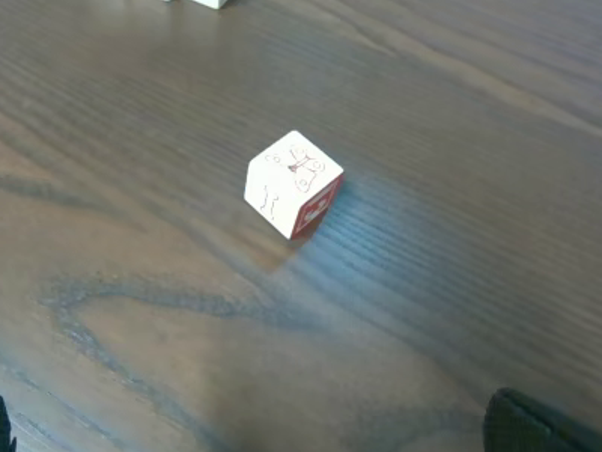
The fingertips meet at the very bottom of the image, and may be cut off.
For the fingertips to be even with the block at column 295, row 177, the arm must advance 13 centimeters.
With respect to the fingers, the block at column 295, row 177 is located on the right.
